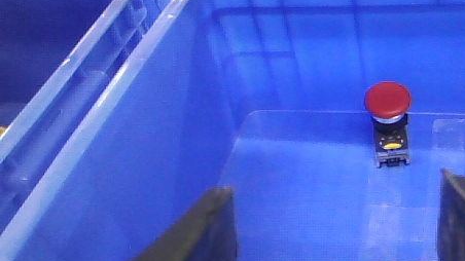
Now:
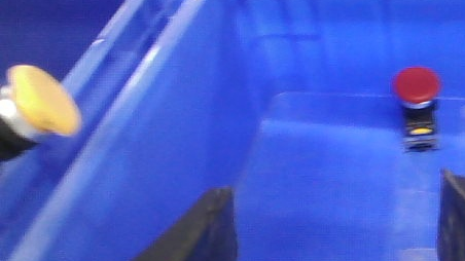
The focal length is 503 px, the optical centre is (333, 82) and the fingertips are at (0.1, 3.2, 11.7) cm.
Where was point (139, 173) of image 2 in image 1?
[107, 193]
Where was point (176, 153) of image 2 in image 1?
[146, 172]
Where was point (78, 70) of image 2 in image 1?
[45, 89]
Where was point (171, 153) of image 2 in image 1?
[141, 172]
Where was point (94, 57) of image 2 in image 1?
[62, 76]
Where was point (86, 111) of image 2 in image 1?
[53, 131]
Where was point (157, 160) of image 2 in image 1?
[127, 179]
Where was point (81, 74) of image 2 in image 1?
[48, 93]
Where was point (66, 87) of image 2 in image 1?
[32, 107]
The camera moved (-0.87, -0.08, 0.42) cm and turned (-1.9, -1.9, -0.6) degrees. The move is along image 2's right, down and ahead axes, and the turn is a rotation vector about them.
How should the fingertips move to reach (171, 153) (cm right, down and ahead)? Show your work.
In image 1: (141, 172)
Lens distortion: small, but the point shifts too little to triangulate reliably
Depth by eye ≈ 34.9 cm
Right of the camera = (x - centre x) * depth / focal length = (171 - 333) * 34.9 / 503 = -11.2 cm
Down from the camera = (y - centre y) * depth / focal length = (153 - 82) * 34.9 / 503 = 4.9 cm
From the fingertips = (right, down, depth) - fingertips = (-11.2, 4.9, 34.9) - (0.1, 3.2, 11.7) = (-11.3, 1.7, 23.2) cm
Is that point where the fingertips would close? no
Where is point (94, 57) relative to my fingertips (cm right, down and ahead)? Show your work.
In image 1: (62, 76)
Lens distortion: small, but the point shifts too little to triangulate reliably
Depth by eye ≈ 32.5 cm
Right of the camera = (x - centre x) * depth / focal length = (94 - 333) * 32.5 / 503 = -15.4 cm
Down from the camera = (y - centre y) * depth / focal length = (57 - 82) * 32.5 / 503 = -1.6 cm
From the fingertips = (right, down, depth) - fingertips = (-15.4, -1.6, 32.5) - (0.1, 3.2, 11.7) = (-15.5, -4.8, 20.8) cm
Is that point where the fingertips would close? no
